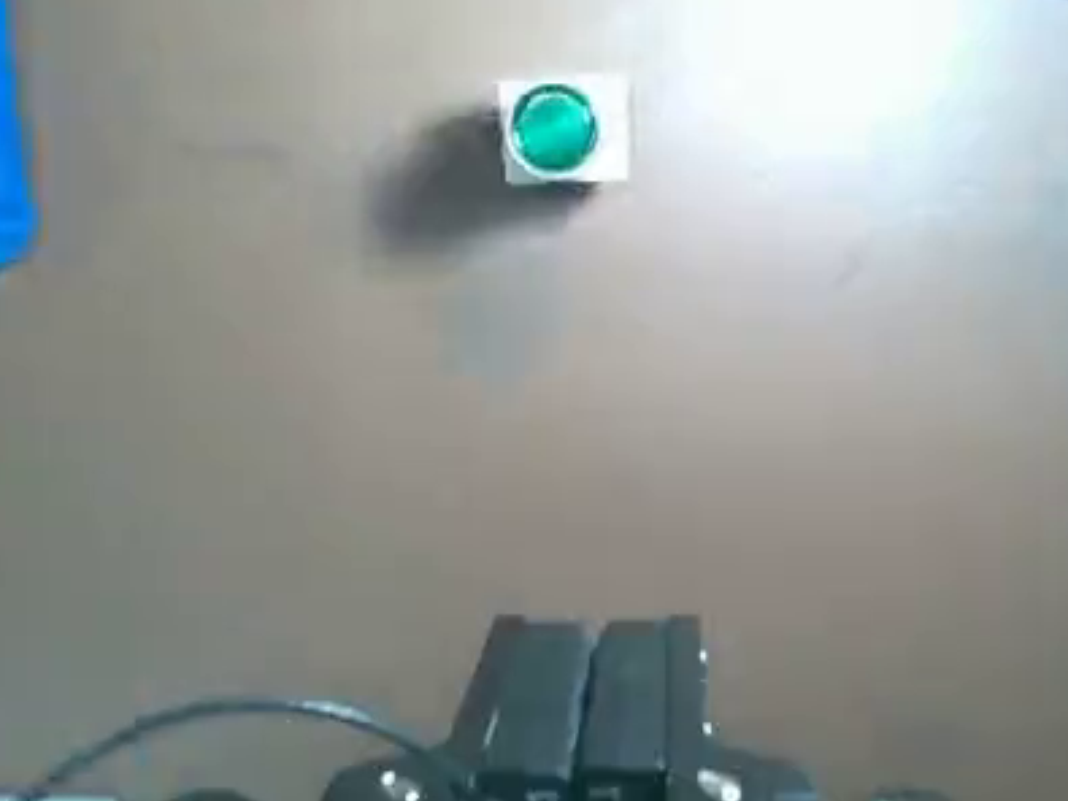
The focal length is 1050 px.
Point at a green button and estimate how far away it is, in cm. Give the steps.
Location: (555, 128)
Edge pixels: (554, 85), (554, 174)
Apparent span = 174 - 85 = 89 px
Real span ~ 2.3 cm
Depth = focal length * real span / apparent span = 1050 * 2.3 / 89 = 27.1 cm
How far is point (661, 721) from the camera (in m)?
0.114
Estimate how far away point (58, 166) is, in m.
0.347
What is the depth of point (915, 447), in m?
0.373
